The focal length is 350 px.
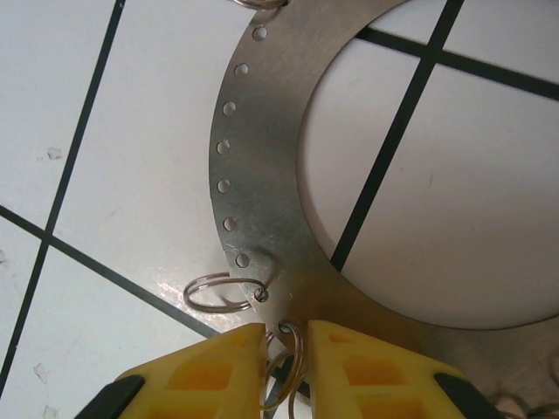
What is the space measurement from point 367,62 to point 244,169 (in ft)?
0.150

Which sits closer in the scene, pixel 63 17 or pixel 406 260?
pixel 406 260

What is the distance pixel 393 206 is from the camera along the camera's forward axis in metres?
0.093

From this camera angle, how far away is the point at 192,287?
112 millimetres

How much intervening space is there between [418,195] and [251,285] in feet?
0.179

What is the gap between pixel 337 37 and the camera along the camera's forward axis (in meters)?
0.095

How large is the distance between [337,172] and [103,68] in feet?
0.289

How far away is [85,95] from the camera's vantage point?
120 mm

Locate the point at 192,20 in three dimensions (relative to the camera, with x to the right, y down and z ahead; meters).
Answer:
(-0.027, -0.060, 0.107)

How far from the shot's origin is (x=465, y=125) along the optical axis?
88 millimetres

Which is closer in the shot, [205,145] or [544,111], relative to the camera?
[544,111]

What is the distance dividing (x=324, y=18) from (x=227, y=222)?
2.56 inches

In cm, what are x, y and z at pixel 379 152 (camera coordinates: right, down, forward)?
(2.7, -1.7, 9.4)

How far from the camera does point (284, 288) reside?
103 mm

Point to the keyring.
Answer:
(259,295)

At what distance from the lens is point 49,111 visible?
0.409ft

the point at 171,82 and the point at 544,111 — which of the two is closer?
the point at 544,111

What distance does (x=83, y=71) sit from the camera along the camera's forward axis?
120 mm
